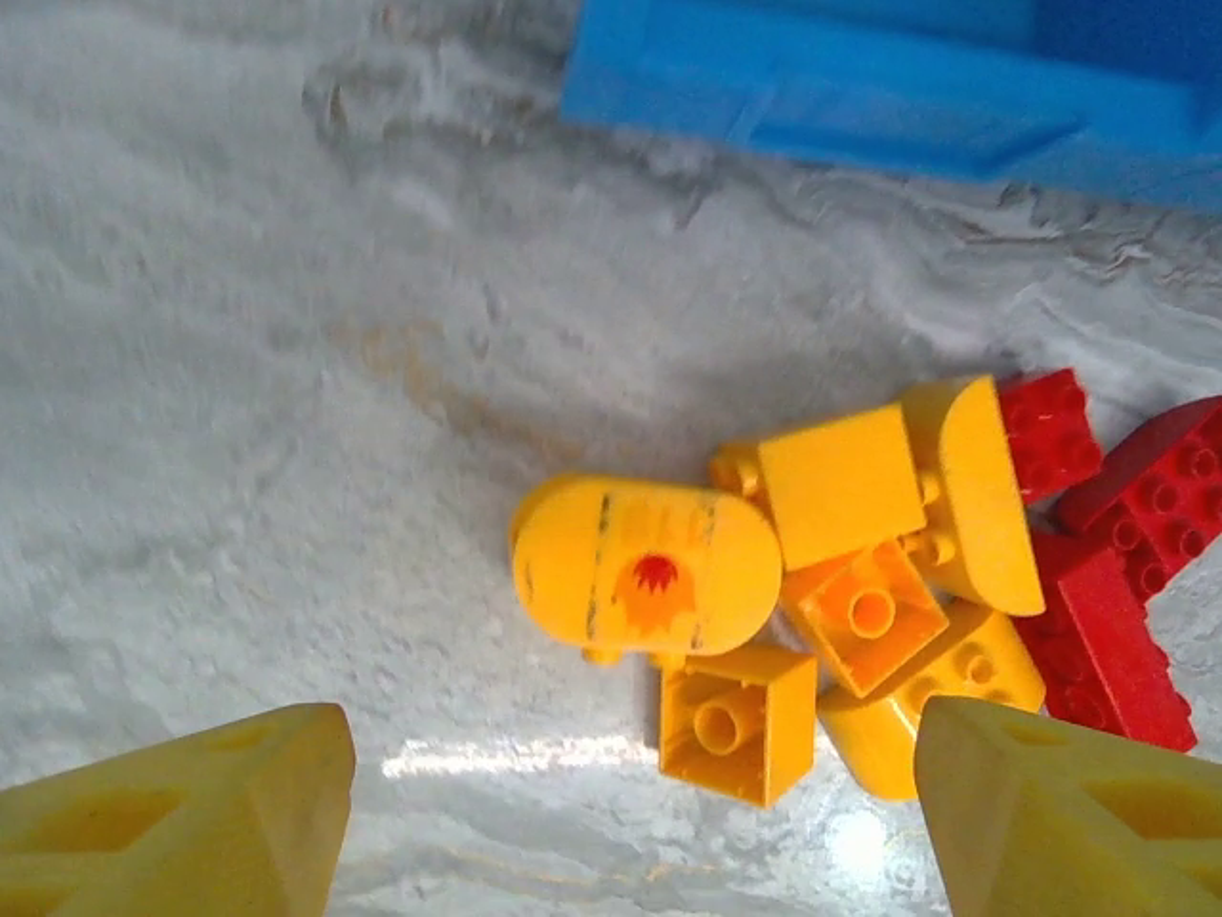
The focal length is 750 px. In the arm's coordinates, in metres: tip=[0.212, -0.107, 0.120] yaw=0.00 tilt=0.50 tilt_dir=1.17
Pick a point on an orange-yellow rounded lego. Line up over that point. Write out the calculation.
Orange-yellow rounded lego: pixel (663, 572)
Spot straight below the gripper: (559, 619)
Offset right in the picture ≈ 0.024 m
Offset up in the picture ≈ 0.010 m
Picture right, in the arm's axes = (cos(yaw), sin(yaw)) = (cos(0.00), sin(0.00)) = (1.000, 0.000)
Picture up, in the arm's axes = (-sin(yaw), cos(yaw)) = (0.000, 1.000)
Move = offset right × picture right + offset up × picture up = 0.024 × (1.000, 0.000) + 0.010 × (0.000, 1.000) = (0.024, 0.010) m
New position = tip + move = (0.212, -0.107) + (0.024, 0.010) = (0.236, -0.097) m
Length of the move = √(0.024² + 0.010²) = 0.026 m
Already lined up (within 0.02 m)? 0.026 ≥ 0.02, so no
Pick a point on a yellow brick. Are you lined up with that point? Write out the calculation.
Yellow brick: pixel (837, 488)
Spot straight below the gripper: (559, 619)
Offset right in the picture ≈ 0.067 m
Offset up in the picture ≈ 0.029 m
Picture right, in the arm's axes = (cos(yaw), sin(yaw)) = (cos(0.00), sin(0.00)) = (1.000, 0.000)
Picture up, in the arm's axes = (-sin(yaw), cos(yaw)) = (0.000, 1.000)
Move = offset right × picture right + offset up × picture up = 0.067 × (1.000, 0.000) + 0.029 × (0.000, 1.000) = (0.067, 0.029) m
New position = tip + move = (0.212, -0.107) + (0.067, 0.029) = (0.279, -0.078) m
Length of the move = √(0.067² + 0.029²) = 0.073 m
Lined up (within 0.02 m)? 0.073 ≥ 0.02, so no
